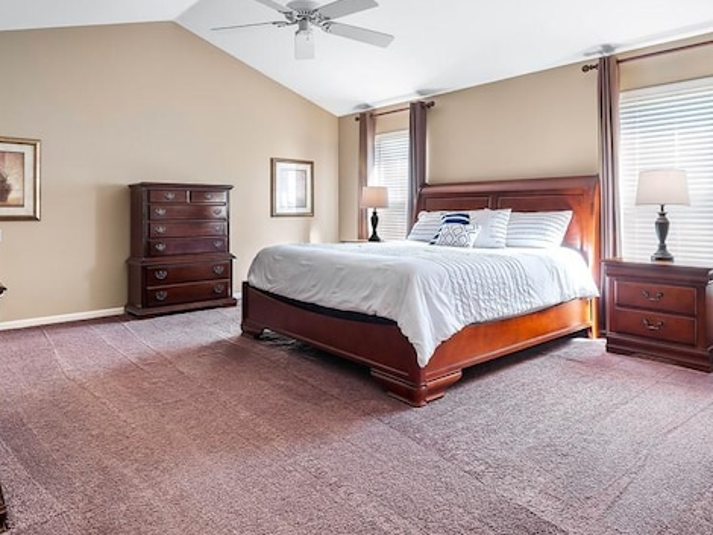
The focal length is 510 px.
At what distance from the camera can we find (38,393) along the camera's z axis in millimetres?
3255

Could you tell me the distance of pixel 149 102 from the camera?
571 centimetres

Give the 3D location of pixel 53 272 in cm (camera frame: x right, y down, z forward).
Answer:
(-301, 4, 522)

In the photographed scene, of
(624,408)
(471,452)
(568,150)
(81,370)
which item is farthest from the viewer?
(568,150)

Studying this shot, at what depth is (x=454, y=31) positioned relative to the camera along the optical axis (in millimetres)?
4671

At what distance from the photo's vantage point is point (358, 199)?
7.25m

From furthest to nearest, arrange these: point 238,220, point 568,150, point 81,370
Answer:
point 238,220, point 568,150, point 81,370

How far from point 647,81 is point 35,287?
5962mm

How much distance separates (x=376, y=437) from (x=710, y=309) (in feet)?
8.82

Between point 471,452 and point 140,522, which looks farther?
point 471,452

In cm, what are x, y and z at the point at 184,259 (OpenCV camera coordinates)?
(-186, -9, 565)

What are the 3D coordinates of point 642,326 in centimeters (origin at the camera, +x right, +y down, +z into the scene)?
(218, 45, 387)

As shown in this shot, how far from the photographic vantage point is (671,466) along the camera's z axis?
227 centimetres

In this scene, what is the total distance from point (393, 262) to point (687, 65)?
9.98ft

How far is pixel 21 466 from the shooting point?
2.35m

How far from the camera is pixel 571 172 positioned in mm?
4835

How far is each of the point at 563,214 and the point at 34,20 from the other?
502 centimetres

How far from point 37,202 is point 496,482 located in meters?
4.91

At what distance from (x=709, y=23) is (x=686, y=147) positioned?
37.4 inches

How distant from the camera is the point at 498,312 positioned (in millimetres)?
3451

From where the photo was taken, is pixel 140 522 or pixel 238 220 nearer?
pixel 140 522

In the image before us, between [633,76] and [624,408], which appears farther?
[633,76]

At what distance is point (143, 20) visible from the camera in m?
5.42
